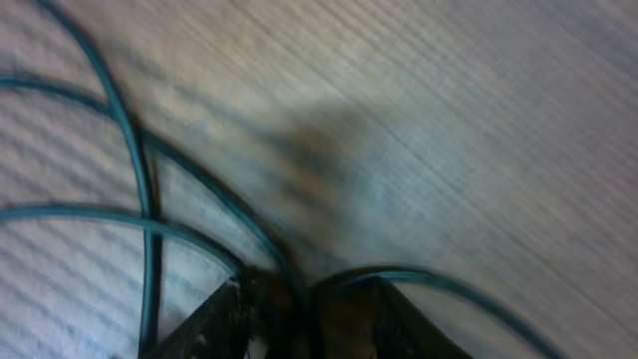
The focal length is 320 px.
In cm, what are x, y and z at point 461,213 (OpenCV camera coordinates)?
(4.6, 1.1, 10.3)

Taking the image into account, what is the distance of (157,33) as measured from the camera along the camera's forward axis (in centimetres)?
10.3

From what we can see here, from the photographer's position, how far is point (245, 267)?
0.10 m

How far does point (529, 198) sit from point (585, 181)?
0.02 meters

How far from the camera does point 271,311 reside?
0.330 ft

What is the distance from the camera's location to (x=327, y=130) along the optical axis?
0.10 metres

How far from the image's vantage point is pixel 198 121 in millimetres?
102

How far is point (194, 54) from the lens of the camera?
0.10 meters

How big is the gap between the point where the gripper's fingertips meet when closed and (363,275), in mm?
17

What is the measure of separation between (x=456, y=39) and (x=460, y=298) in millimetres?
84

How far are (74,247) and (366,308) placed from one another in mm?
93

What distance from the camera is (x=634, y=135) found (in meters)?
0.11

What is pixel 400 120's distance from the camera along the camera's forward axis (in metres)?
0.10

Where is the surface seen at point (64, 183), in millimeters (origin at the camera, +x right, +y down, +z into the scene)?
(-79, 2, 100)

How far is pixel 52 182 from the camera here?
10.0 cm

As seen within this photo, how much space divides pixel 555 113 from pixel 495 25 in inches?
1.38

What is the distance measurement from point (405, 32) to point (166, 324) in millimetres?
120

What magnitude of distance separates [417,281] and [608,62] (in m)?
0.10

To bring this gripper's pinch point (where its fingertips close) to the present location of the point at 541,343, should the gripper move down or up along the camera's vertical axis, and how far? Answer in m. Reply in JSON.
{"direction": "down", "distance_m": 0.018}

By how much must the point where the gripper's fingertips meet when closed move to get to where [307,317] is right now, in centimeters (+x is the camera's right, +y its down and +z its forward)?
(-0.3, 0.9, 0.6)

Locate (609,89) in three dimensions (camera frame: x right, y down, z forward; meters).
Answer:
(0.097, -0.029, 0.106)

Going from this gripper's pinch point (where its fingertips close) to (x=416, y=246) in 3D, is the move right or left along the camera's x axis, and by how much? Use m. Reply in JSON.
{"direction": "right", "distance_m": 0.032}
